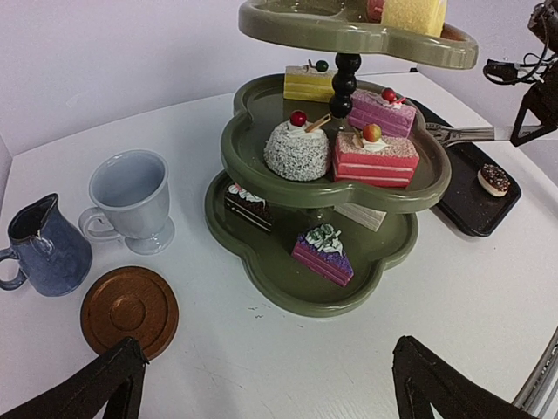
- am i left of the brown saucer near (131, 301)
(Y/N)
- N.
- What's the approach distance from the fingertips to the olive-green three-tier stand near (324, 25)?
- 10.8 cm.
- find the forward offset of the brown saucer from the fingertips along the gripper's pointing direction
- 14.6 cm.
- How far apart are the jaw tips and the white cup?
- 28.5 cm.
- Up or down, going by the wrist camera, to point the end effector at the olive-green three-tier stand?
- Up.
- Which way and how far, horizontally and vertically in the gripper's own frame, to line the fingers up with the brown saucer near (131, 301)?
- 14.8 cm to the left; 12.5 cm down.
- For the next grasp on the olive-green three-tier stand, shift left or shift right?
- Right.
